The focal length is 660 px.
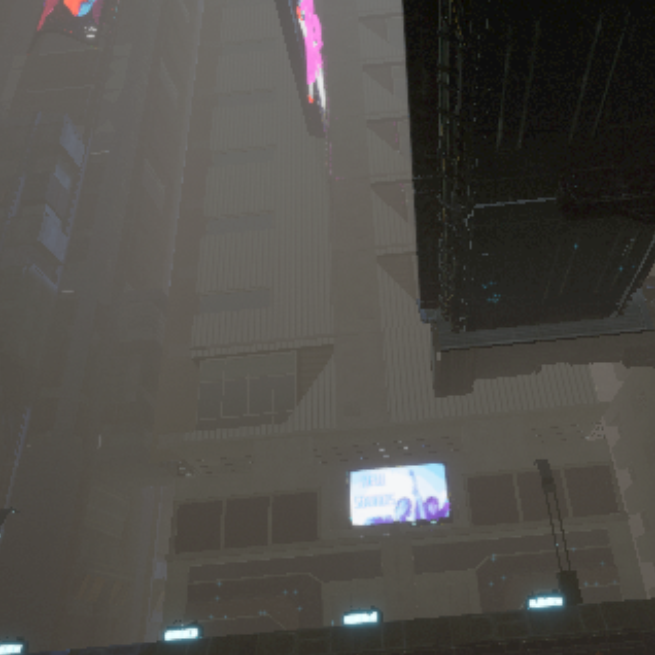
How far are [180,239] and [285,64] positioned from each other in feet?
55.1

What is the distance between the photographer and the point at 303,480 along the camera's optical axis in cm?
3841

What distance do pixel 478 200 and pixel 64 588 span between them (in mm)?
37006

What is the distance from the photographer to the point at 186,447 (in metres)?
40.3

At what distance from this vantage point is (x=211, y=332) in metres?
43.1

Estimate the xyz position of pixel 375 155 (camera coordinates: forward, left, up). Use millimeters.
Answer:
(46915, -3645, 12754)

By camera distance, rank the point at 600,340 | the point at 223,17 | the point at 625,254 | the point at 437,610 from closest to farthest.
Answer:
the point at 625,254 < the point at 600,340 < the point at 437,610 < the point at 223,17

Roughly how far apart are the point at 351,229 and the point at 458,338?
92.3 ft

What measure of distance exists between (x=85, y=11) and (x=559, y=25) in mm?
59971

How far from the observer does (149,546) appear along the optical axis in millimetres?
52848

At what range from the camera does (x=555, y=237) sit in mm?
13228

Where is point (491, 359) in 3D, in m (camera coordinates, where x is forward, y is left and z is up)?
(27.59, -6.92, -1.19)

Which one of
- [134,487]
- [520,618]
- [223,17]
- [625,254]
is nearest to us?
[625,254]

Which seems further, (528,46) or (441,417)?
(441,417)

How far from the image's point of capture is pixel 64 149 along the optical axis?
47.2 meters

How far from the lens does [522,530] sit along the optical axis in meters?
35.6

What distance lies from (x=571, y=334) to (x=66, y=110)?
1874 inches

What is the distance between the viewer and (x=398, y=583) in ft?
117

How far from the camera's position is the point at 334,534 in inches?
1459

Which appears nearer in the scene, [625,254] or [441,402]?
[625,254]

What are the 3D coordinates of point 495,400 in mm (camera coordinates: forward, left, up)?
(38522, -9820, -3992)

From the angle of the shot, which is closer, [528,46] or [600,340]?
[528,46]

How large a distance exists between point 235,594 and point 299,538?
13.1 feet
